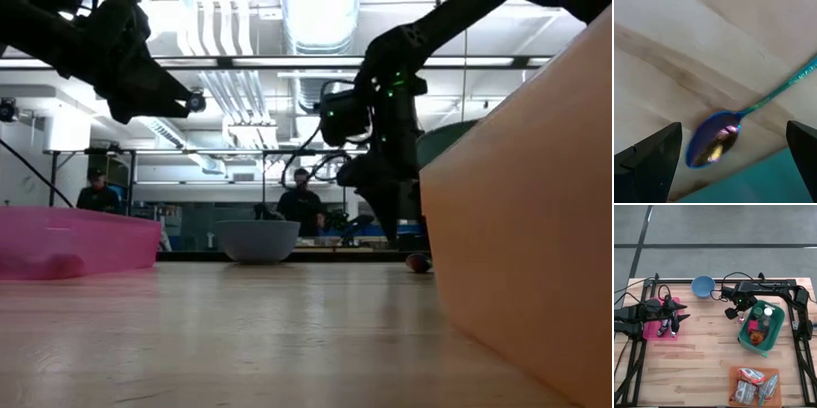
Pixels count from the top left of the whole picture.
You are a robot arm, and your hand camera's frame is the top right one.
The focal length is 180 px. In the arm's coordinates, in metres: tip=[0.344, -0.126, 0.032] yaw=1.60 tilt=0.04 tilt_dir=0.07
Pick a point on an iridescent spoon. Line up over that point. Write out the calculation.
Iridescent spoon: at (778, 92)
Going straight down, the gripper lands at: (734, 98)
Offset right in the image ~ 0.037 m
Offset up in the image ~ 0.006 m
Image right, in the arm's axes = (cos(yaw), sin(yaw)) = (cos(1.60), sin(1.60)) = (-0.029, 1.000)
Image up, in the arm's axes = (-sin(yaw), cos(yaw)) = (-1.000, -0.029)
Move = offset right * image right + offset up * image up = 0.037 * (-0.029, 1.000) + 0.006 * (-1.000, -0.029) = (-0.007, 0.037) m
Target = tip + move = (0.344, -0.126) + (-0.007, 0.037) = (0.337, -0.089) m
Length of the move = sqrt((-0.007)**2 + 0.037**2) = 0.038 m
Lined up before moving (within 0.02 m)? 0.038 >= 0.02, so no
